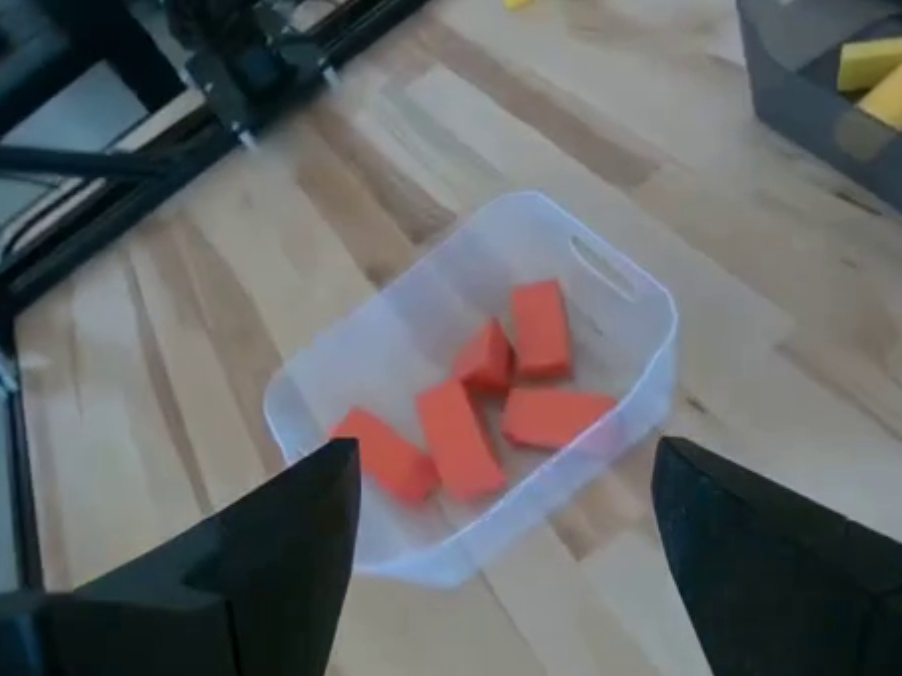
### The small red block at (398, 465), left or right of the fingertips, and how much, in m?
left: 0.040

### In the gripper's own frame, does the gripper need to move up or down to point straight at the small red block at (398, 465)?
down

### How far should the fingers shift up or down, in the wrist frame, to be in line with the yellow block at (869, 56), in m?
up: 0.091

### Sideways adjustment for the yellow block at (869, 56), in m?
right: 0.243

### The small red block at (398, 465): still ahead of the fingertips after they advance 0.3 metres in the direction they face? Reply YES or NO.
NO

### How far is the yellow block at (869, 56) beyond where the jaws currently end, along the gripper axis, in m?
0.333

